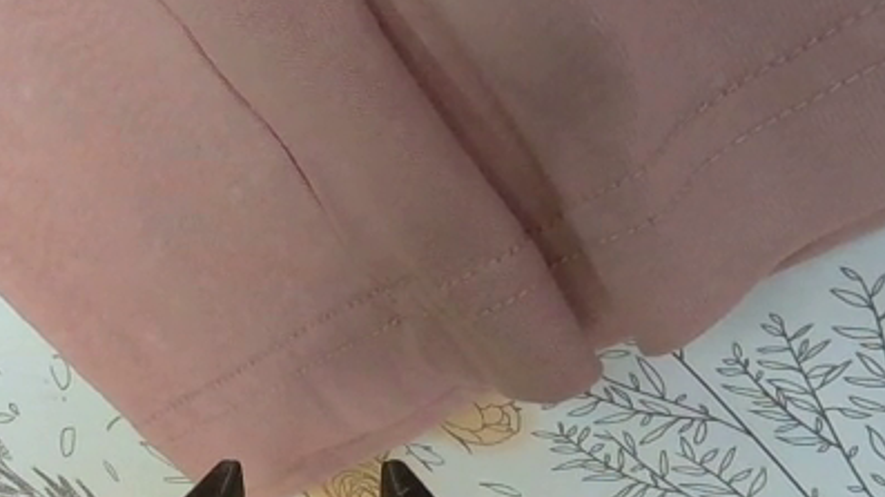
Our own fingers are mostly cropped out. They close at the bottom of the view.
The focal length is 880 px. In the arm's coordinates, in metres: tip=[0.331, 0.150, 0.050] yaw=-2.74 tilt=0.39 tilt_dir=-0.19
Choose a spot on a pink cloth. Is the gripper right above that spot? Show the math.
Pink cloth: pixel (333, 123)
Where the gripper would land: (360, 374)
Error right in the image ≈ -0.008 m
Error up in the image ≈ 0.049 m
Image right, in the arm's axes = (cos(yaw), sin(yaw)) = (cos(-2.74), sin(-2.74)) = (-0.920, -0.391)
Image up, in the arm's axes = (-sin(yaw), cos(yaw)) = (0.391, -0.920)
Move = error right * image right + error up * image up = -0.008 * (-0.920, -0.391) + 0.049 * (0.391, -0.920) = (0.027, -0.042) m
Target = tip + move = (0.331, 0.150) + (0.027, -0.042) = (0.358, 0.108) m
Length of the move = sqrt(0.027^2 + (-0.042)^2) = 0.050 m
Lined up (within 0.02 m)? 0.050 >= 0.02, so no
